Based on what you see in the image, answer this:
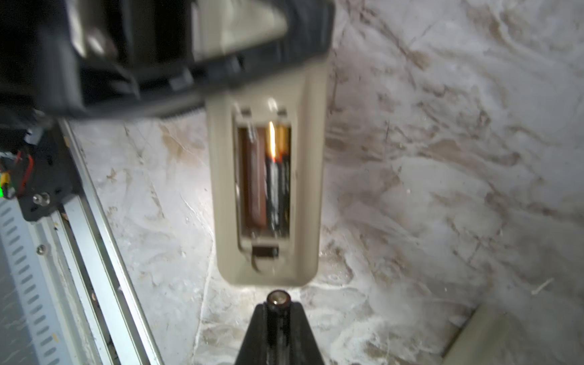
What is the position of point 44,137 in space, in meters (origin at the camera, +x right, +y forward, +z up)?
(-0.273, 0.233, 0.046)

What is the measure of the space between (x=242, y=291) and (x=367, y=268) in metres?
0.111

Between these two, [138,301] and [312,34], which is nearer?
[312,34]

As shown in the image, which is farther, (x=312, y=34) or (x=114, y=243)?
(x=114, y=243)

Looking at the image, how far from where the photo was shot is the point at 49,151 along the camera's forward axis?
231 mm

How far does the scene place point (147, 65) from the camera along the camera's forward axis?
7.2 cm

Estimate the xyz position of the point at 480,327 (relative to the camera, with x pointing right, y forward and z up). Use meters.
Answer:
(0.139, 0.175, -0.101)

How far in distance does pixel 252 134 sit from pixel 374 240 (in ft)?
0.486

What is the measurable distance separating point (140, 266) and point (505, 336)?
31.3 cm

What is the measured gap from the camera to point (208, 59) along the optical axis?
0.069 metres

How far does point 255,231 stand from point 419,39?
216mm

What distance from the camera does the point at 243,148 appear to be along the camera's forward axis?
90mm

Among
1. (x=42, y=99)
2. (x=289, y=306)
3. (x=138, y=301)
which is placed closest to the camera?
(x=42, y=99)

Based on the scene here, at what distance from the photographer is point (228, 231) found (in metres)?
0.096

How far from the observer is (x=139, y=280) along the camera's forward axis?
0.704 ft

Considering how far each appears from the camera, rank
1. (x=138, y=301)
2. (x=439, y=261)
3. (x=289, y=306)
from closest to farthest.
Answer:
(x=289, y=306) < (x=439, y=261) < (x=138, y=301)

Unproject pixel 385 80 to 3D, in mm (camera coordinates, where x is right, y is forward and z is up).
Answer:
(82, 206, 84)

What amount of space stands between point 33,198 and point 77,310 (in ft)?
0.403

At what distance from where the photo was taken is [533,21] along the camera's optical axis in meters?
0.197

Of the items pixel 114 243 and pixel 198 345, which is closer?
pixel 198 345

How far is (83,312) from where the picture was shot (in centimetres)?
21.8

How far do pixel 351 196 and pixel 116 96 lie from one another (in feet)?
0.568

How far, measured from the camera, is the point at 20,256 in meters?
0.231
